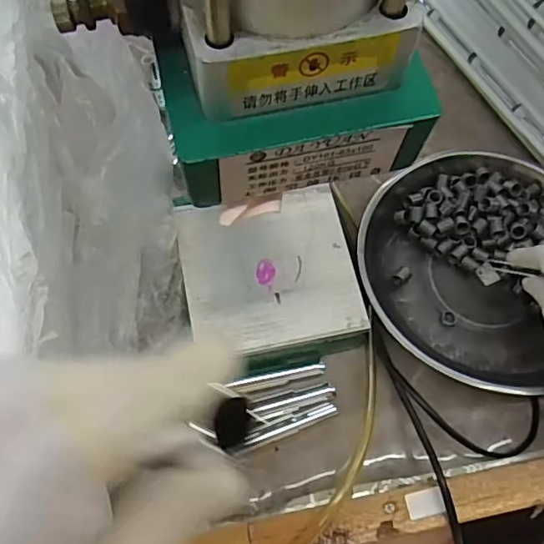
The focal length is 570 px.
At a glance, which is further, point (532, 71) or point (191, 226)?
point (532, 71)

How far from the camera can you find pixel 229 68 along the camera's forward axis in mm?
172

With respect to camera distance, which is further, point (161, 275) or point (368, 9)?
point (161, 275)

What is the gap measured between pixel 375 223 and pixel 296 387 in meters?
0.146

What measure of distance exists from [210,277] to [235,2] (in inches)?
10.04

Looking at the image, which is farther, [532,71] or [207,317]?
[532,71]

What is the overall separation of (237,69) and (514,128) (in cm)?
40.9

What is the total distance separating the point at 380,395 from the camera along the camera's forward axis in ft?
1.373

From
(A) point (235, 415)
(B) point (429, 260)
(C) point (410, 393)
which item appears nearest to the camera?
(A) point (235, 415)

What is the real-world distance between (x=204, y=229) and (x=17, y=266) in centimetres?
18.1

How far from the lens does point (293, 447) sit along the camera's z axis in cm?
40.4

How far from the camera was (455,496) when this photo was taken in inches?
14.72

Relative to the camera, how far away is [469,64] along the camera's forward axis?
1.718 feet

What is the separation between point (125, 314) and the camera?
1.278 ft

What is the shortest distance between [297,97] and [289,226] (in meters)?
0.230

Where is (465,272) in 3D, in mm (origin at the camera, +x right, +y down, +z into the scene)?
(158, 0, 461)

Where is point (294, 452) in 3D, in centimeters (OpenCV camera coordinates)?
(1.6, 12.9, 40.3)

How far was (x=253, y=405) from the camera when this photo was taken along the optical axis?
39.7 cm

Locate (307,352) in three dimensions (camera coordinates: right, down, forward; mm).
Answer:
(26, 59, 415)

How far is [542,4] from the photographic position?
436 mm

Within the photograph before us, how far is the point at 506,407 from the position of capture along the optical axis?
0.417 m

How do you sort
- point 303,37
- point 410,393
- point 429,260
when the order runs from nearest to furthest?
point 303,37 < point 410,393 < point 429,260

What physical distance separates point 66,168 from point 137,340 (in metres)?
0.124
